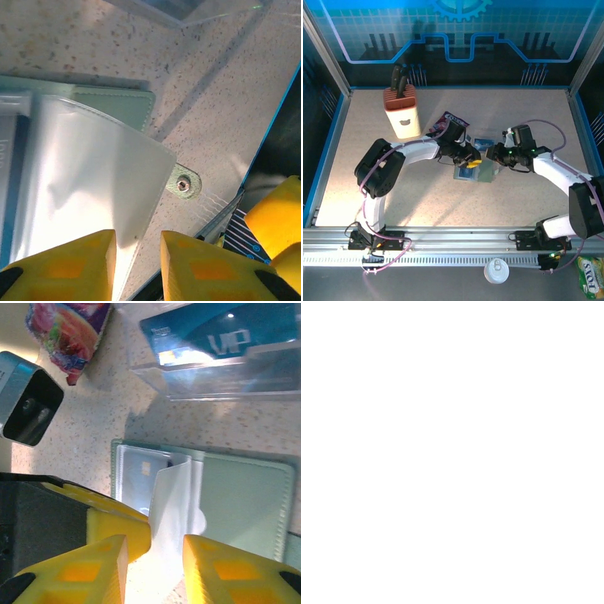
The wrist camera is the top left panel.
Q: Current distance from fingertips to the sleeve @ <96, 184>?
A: about 27 mm
